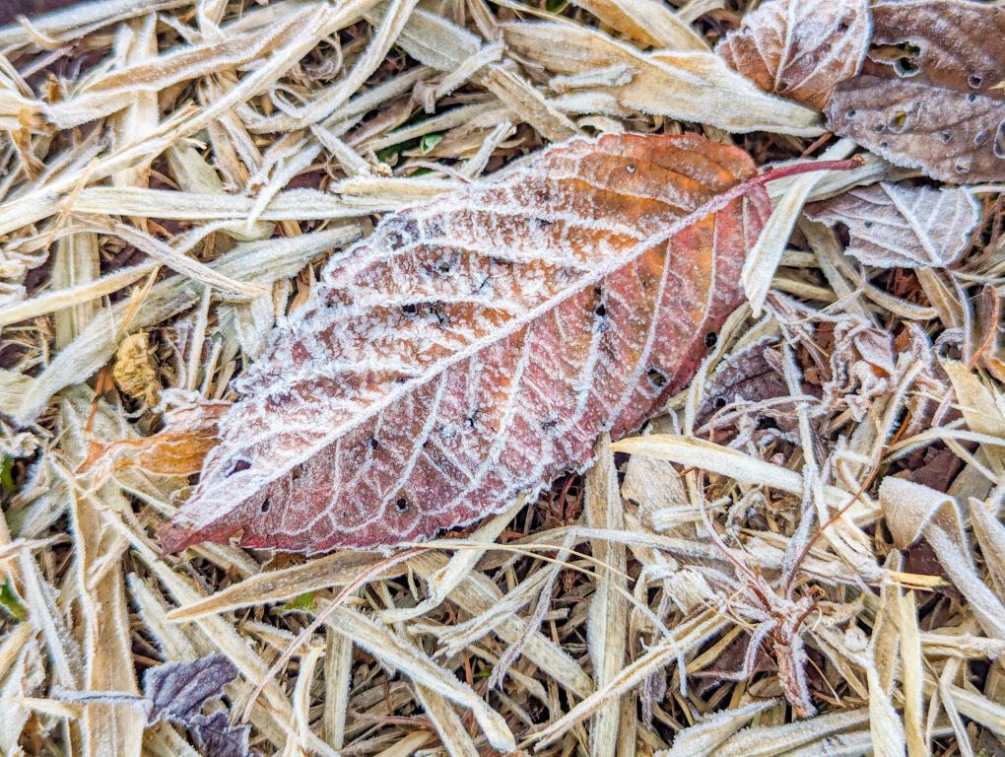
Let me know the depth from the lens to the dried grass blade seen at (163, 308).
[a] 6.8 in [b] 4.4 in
b
